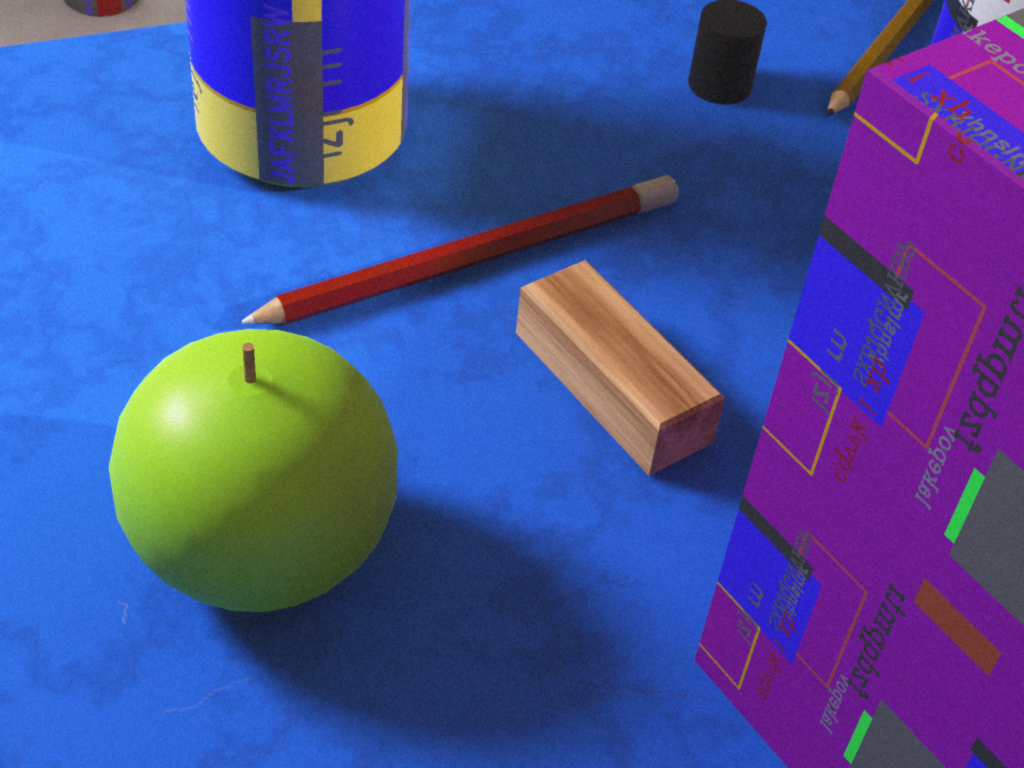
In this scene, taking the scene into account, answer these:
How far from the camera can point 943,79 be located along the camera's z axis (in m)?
0.245

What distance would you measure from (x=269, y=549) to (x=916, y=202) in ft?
0.519

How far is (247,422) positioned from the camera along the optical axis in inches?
13.09

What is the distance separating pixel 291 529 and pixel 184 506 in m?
0.023

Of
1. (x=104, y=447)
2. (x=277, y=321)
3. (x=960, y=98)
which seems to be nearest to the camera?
(x=960, y=98)

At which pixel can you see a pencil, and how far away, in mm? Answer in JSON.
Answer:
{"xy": [464, 253], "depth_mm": 452}

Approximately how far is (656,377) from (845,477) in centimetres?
11.8

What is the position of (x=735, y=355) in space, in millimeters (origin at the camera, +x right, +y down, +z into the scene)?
(64, -8, 442)

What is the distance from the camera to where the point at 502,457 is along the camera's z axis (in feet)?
1.343

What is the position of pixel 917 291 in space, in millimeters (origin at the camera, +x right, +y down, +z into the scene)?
(67, -15, 256)

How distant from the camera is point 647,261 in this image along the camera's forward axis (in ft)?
1.531

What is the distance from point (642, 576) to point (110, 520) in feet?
0.436

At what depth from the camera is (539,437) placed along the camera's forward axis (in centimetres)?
41.5

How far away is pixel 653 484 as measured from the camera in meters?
0.407

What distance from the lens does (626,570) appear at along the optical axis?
15.25 inches

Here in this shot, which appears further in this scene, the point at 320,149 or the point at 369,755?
the point at 320,149

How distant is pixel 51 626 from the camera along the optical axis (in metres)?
0.363

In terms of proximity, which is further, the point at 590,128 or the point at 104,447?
the point at 590,128
